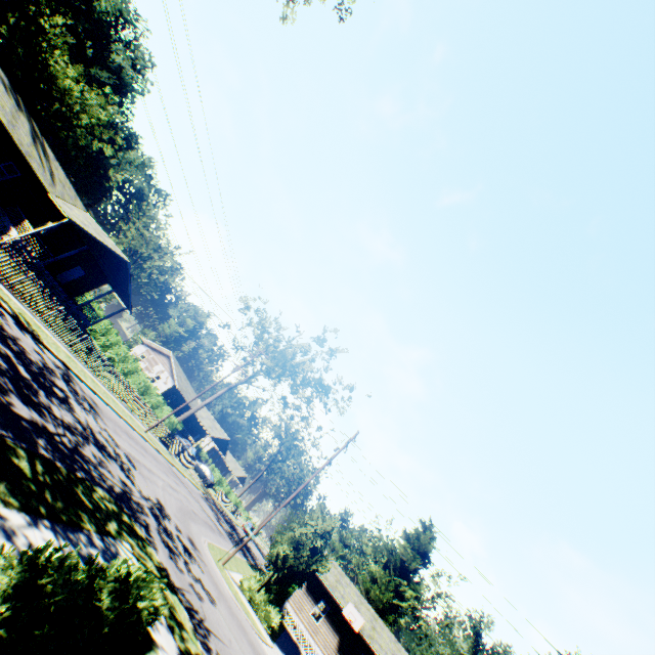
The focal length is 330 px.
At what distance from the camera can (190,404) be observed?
171ft

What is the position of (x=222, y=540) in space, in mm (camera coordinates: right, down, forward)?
(-8653, 17602, 27016)

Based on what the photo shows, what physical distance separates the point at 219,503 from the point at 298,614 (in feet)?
77.8

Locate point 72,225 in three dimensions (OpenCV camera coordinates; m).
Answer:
(-21.65, -8.63, 27.77)

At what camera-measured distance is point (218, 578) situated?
1681 cm

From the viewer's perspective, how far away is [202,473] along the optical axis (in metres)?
46.5

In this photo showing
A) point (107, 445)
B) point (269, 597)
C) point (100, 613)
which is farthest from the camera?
point (269, 597)

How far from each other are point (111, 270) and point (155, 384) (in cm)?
2307

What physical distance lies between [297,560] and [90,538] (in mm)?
16799

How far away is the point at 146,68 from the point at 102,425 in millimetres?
82881

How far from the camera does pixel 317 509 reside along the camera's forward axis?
2205cm

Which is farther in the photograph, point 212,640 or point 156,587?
point 212,640

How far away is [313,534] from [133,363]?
27.2 metres

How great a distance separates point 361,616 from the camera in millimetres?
27891

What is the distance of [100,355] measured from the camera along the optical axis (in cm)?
2181

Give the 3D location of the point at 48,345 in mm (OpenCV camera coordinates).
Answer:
(-13332, 856, 15656)

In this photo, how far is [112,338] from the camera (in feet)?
126

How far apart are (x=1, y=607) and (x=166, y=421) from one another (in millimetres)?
32203

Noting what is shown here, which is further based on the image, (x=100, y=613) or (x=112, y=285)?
(x=112, y=285)

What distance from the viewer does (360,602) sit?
106 ft

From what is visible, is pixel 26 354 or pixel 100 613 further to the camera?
pixel 26 354

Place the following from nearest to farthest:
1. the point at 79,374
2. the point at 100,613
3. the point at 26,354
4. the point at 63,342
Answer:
the point at 100,613, the point at 26,354, the point at 79,374, the point at 63,342

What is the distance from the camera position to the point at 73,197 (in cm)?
3164
